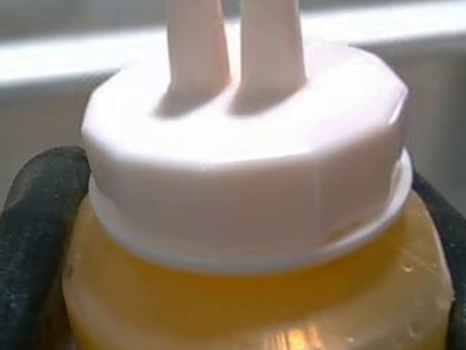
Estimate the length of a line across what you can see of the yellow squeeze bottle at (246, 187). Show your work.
Actual size ≈ 3.5 cm
Edges: (91, 187), (409, 187)
Apparent size = 409 − 91 = 318 px
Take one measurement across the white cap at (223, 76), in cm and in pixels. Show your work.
Actual size ≈ 3.3 cm
Edges: (95, 91), (379, 59)
Apparent size = √((379 − 95)² + (91 − 59)²) = 286 px
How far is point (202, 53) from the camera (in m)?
0.061
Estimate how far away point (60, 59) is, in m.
0.184
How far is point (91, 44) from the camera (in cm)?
19.1
